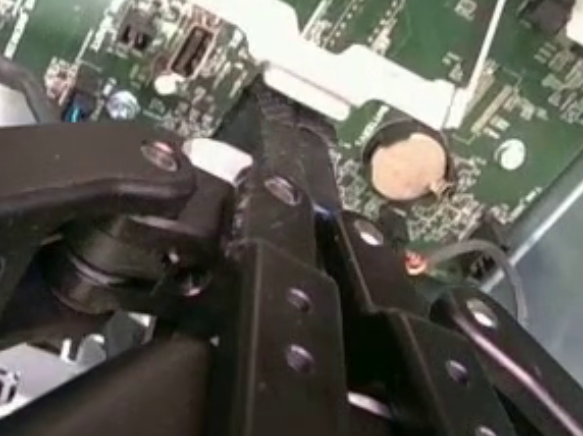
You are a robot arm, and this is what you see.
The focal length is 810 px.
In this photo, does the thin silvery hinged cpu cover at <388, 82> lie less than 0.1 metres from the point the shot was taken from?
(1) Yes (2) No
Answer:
2
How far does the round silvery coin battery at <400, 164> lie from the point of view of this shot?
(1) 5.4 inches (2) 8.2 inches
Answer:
2
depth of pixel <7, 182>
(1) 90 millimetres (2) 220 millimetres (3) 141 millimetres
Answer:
1
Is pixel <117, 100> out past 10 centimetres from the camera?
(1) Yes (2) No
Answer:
1
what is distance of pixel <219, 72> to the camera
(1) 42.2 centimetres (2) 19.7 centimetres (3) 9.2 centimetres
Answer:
2
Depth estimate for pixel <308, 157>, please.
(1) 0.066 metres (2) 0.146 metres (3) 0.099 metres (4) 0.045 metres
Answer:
2
